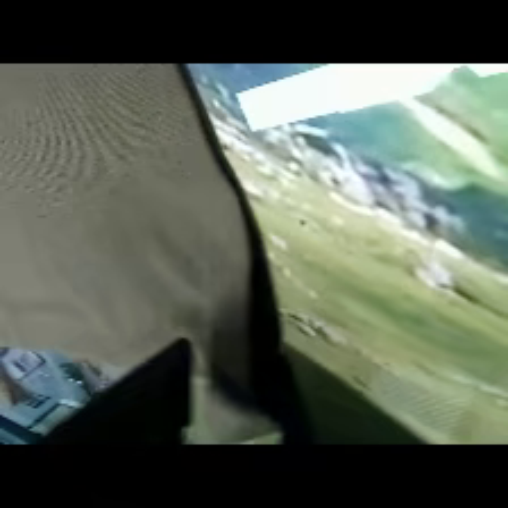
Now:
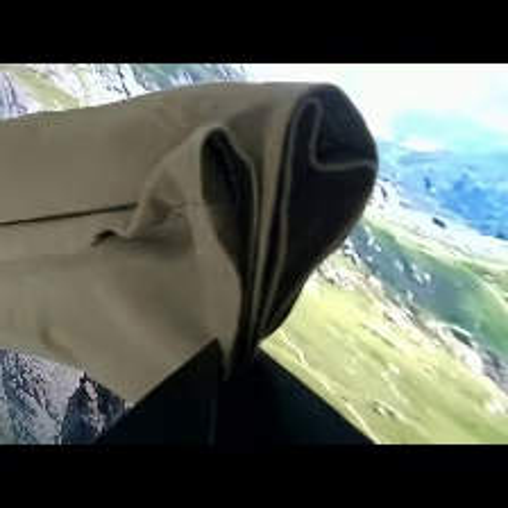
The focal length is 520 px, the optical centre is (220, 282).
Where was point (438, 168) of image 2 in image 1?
out of view
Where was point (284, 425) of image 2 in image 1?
on the gripper
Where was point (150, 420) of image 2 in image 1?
on the gripper
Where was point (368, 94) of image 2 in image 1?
out of view
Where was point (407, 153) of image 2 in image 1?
out of view
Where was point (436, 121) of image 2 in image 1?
out of view
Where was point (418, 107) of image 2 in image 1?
out of view
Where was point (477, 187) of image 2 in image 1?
out of view
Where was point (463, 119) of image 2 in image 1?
out of view
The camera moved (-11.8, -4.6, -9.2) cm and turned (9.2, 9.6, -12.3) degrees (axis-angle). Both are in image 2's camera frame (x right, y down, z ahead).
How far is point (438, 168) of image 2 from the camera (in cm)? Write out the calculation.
In image 1: out of view, so can't triangulate
Depth by eye ~ 21.5 cm
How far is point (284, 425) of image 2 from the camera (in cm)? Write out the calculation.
In image 1: it moves with the camera, so can't triangulate
Depth by eye ~ 12.8 cm
